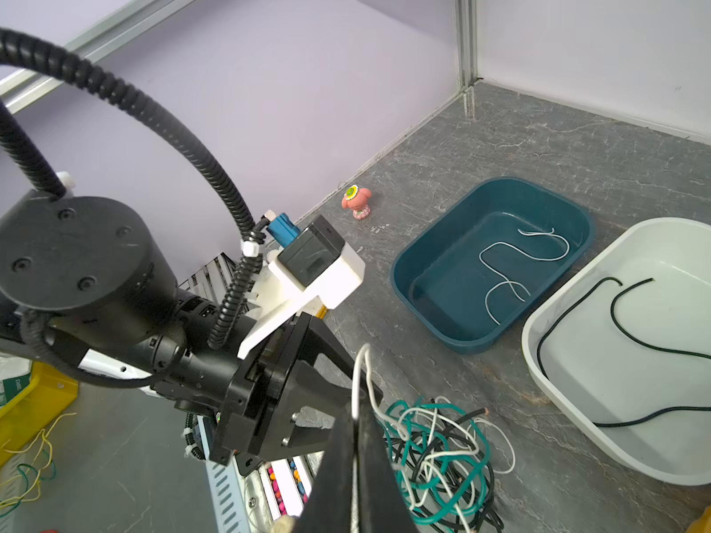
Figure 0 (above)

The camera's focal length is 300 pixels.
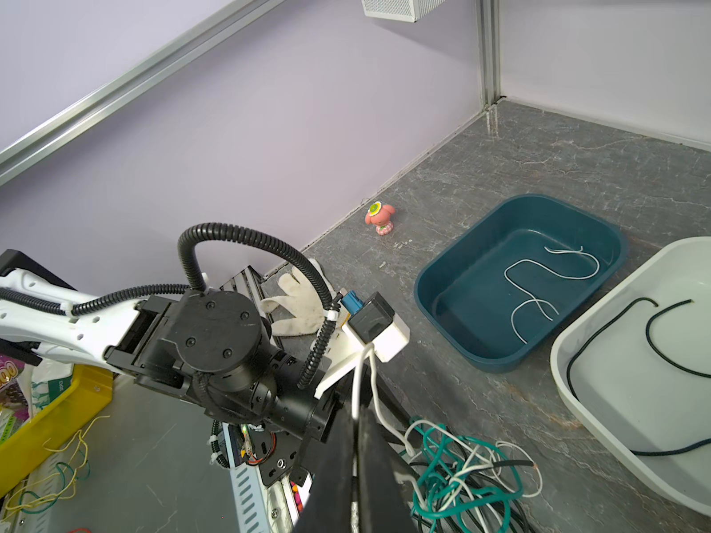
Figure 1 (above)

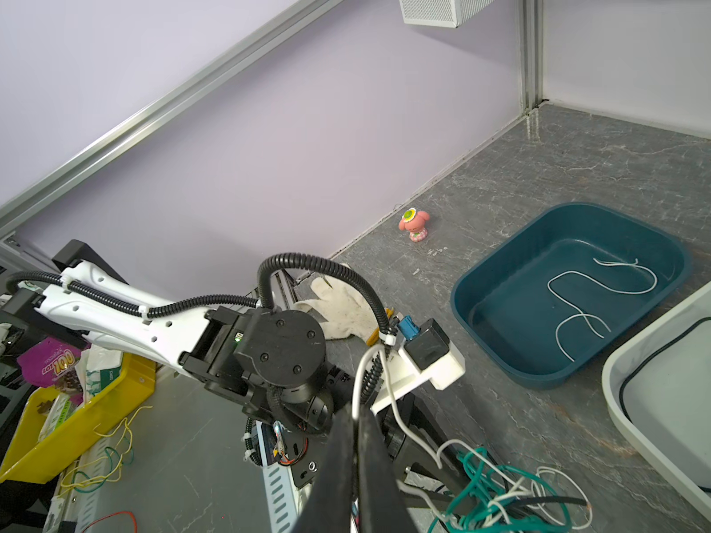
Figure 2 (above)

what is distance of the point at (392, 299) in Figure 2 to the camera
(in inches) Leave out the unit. 21.3
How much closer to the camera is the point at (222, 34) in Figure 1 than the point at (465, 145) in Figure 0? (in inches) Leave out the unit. 6.7
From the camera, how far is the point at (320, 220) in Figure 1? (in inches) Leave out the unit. 28.1
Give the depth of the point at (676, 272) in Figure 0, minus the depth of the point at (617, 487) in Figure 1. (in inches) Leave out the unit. 2.4
